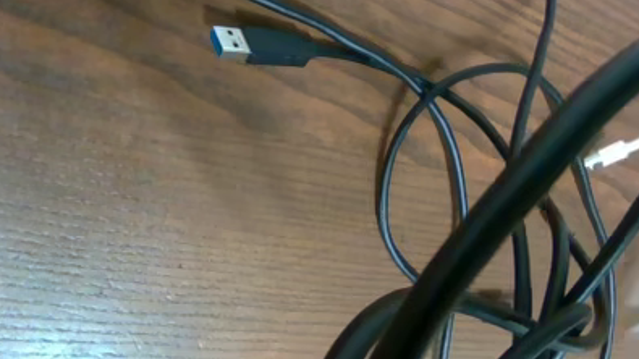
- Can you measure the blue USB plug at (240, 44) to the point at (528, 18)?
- about 16.2 centimeters
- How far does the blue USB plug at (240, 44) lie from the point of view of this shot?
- about 20.7 centimeters
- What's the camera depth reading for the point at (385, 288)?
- about 26.0 centimeters
